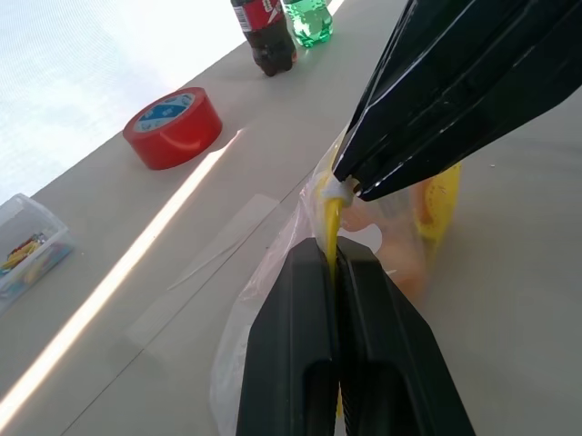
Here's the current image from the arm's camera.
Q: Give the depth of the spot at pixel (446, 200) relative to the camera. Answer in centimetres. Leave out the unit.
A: 20.2
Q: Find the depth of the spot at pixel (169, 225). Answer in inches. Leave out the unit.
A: 13.9
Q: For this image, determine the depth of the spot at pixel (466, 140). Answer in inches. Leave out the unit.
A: 2.7
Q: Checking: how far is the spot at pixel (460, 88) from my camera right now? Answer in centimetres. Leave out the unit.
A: 6.5
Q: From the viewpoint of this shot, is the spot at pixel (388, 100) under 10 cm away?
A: yes
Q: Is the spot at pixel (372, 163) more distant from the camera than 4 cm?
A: yes
